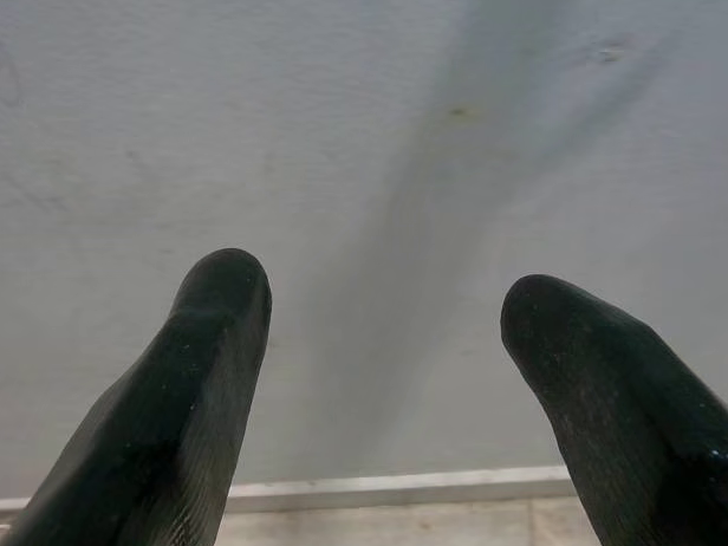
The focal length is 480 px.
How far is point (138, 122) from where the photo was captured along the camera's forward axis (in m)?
0.263

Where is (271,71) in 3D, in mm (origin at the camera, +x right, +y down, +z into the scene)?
(-48, -105, 246)

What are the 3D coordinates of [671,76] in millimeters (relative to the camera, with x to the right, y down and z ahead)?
(167, -107, 255)

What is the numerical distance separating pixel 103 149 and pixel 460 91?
0.678 ft

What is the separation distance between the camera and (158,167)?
28.4 cm

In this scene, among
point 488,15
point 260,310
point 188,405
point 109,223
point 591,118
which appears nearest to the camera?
point 188,405

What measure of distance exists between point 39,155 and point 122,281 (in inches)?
4.18

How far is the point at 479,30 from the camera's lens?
235 mm

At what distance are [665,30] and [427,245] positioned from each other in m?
0.178

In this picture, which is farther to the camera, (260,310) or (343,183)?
(343,183)

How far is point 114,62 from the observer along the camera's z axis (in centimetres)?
23.9

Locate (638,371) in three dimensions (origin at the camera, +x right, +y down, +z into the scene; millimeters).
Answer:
(38, 14, 66)

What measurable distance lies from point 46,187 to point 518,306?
0.999 feet

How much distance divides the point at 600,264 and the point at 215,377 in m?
0.350

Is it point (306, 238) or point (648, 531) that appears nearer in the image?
point (648, 531)

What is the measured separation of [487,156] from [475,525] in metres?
0.605

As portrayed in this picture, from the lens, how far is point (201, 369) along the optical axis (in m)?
0.063

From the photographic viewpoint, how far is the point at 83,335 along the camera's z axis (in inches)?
15.26

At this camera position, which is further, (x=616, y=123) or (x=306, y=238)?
(x=306, y=238)

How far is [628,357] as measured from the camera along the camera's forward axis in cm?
6.9

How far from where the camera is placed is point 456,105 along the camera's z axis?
263 millimetres

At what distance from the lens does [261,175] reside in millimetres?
291

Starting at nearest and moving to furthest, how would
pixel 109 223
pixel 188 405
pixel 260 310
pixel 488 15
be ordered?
pixel 188 405, pixel 260 310, pixel 488 15, pixel 109 223
